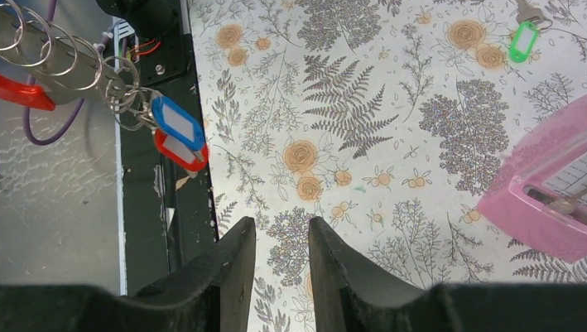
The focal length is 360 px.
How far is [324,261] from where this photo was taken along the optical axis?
0.103m

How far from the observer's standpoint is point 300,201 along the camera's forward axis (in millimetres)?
402

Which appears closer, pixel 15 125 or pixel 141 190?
pixel 141 190

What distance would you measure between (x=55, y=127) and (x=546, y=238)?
2.066 feet

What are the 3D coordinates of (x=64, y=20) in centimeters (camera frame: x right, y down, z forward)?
(-39.2, -25.0, 60.7)

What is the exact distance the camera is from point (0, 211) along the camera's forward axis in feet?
1.635

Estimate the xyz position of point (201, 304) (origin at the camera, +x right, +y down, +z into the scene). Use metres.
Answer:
(-0.016, 0.025, 0.062)

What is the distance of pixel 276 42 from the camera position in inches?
19.08

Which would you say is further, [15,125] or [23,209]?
[15,125]

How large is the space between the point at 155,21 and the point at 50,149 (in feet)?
0.796

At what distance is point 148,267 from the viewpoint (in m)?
0.415

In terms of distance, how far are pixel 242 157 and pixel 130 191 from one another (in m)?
0.157

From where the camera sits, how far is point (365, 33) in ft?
1.498

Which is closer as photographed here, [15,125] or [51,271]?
[51,271]

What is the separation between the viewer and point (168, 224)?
0.428 meters

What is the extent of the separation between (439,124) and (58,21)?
2.099ft

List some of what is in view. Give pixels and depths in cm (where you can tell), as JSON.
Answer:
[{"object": "green-tagged key", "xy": [524, 36], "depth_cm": 40.5}, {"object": "red tag", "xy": [180, 151]}, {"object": "blue tag", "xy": [178, 124]}]

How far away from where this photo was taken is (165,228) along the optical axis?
0.427 metres
